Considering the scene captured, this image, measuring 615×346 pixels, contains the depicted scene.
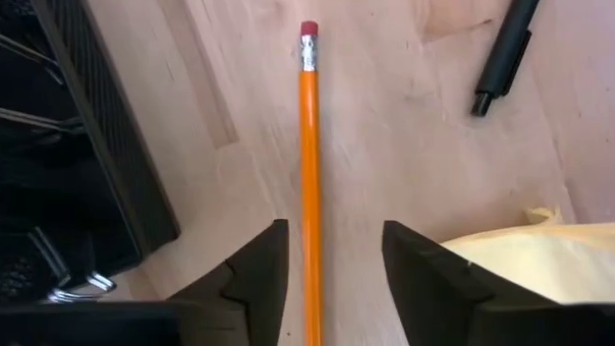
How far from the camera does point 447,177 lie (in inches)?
5.80

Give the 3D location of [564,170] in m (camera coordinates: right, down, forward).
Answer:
(0.117, -0.001, 0.149)

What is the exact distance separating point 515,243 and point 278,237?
10.9 centimetres

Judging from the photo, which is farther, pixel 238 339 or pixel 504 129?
pixel 504 129

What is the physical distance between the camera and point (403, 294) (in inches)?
3.42

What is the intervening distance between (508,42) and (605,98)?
0.054 m

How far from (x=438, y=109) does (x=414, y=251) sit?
0.291ft

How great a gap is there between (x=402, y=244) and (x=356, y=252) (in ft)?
0.211

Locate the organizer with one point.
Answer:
(71, 164)

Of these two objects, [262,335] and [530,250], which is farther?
[530,250]

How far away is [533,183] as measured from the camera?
148 mm

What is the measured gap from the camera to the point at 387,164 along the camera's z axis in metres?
0.148

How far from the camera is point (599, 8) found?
5.85 inches

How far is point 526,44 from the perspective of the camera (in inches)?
5.68

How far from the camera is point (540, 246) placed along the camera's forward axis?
0.135 meters

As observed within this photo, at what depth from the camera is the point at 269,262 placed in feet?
0.241

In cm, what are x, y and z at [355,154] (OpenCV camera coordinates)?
(2.2, -0.8, 14.9)

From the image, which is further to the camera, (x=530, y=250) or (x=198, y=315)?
(x=530, y=250)

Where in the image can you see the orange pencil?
(310, 184)
